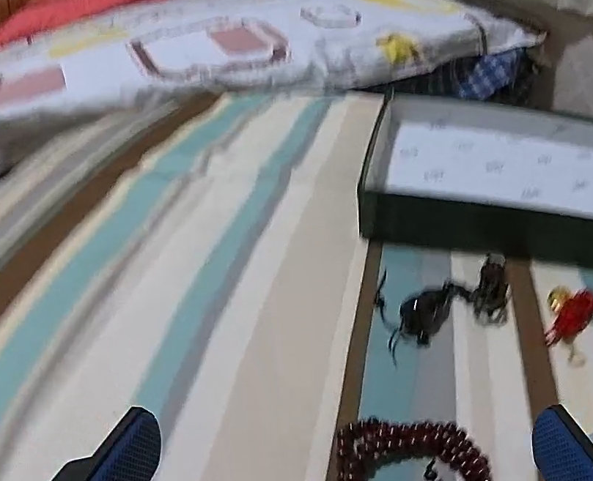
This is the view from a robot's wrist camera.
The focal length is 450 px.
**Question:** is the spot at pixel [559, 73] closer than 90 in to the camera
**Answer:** yes

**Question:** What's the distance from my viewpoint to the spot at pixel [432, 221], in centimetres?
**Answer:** 25 cm

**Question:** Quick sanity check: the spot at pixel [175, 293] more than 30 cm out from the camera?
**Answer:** no

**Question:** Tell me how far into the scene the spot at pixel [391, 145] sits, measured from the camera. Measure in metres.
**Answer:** 0.39 m

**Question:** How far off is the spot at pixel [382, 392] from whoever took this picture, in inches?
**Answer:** 7 in

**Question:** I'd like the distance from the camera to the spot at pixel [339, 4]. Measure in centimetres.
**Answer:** 92 cm

